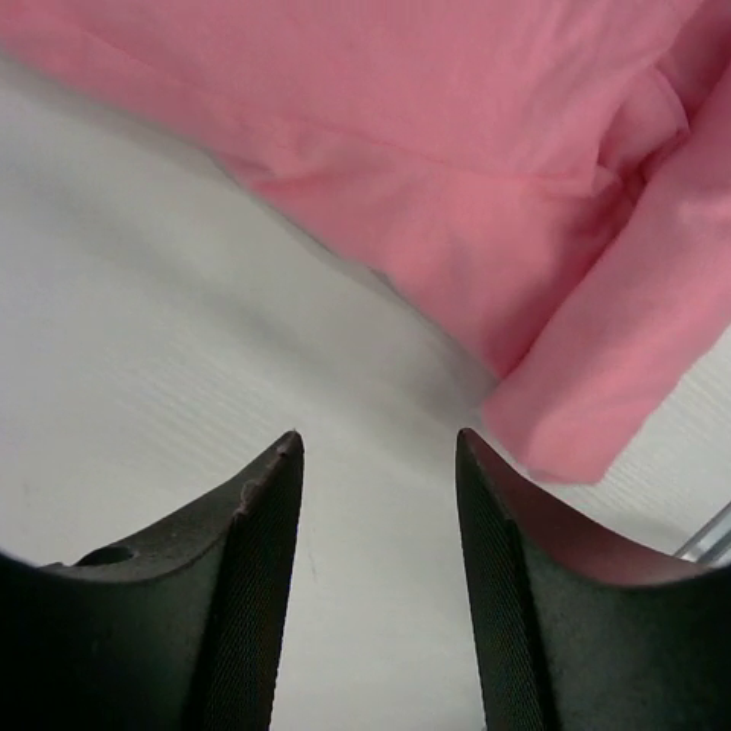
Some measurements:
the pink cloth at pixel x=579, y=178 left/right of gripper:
right
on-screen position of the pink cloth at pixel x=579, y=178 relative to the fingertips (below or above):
above
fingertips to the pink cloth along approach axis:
10 cm
